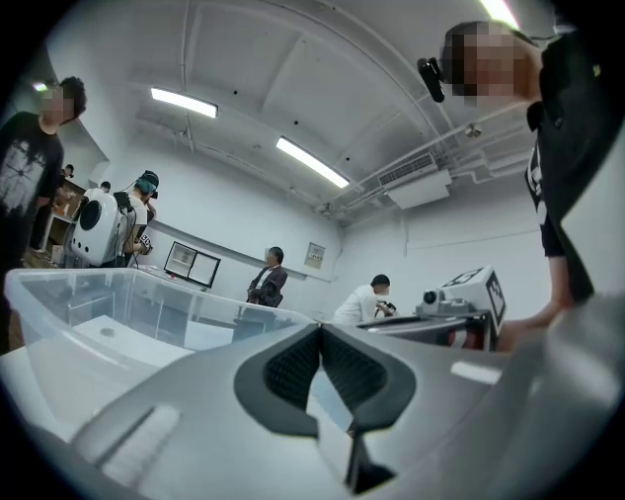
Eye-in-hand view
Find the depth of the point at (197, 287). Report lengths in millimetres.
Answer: Around 1771 millimetres
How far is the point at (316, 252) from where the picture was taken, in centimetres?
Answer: Around 347.2 centimetres
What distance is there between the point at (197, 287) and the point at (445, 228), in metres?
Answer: Around 3.720 metres
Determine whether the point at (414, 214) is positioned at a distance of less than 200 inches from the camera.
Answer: Yes
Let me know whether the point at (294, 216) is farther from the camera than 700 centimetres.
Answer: No
